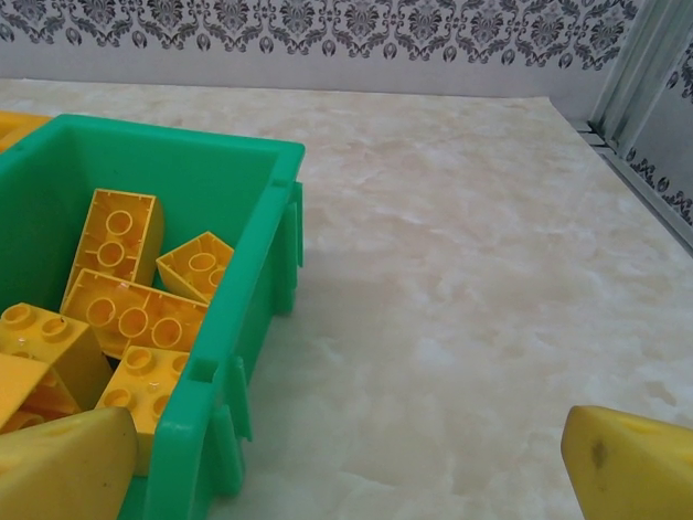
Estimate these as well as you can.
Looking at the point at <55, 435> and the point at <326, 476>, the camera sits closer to the point at <55, 435>.
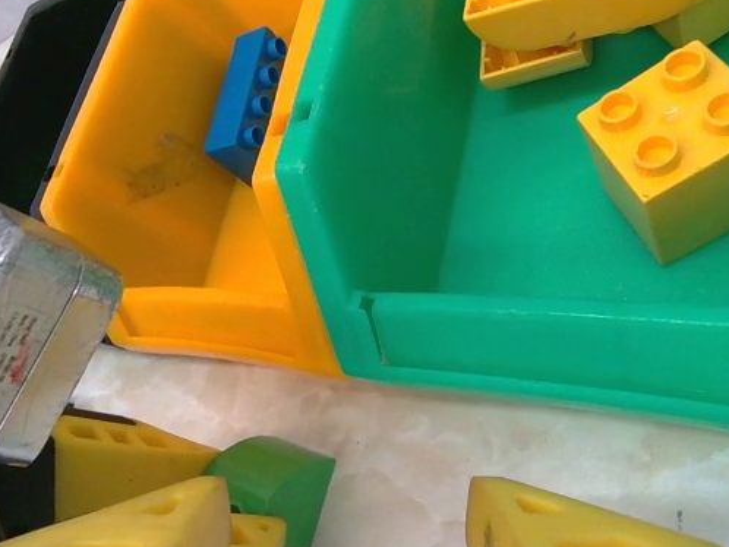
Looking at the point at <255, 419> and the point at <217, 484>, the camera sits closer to the point at <217, 484>.
